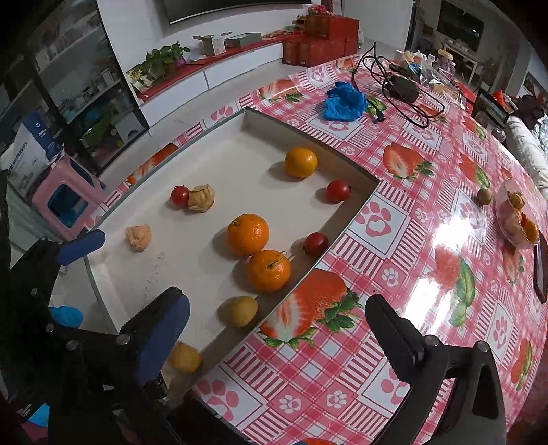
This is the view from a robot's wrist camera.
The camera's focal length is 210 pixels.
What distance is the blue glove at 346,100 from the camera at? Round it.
12 inches
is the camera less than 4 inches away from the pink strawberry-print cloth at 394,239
No
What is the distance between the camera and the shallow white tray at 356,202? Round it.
8 inches
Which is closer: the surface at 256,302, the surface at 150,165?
The surface at 256,302
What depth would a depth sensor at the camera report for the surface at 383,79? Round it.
15 inches
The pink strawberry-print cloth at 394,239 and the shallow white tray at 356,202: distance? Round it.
2 inches
